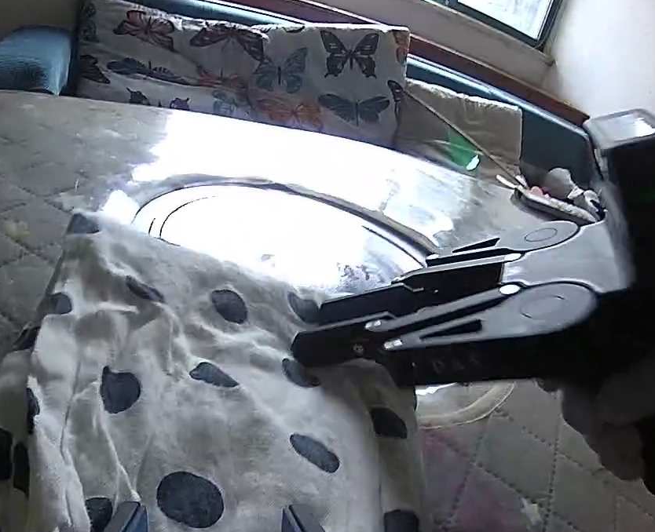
Question: Does this frame include the butterfly-print sofa?
Answer: yes

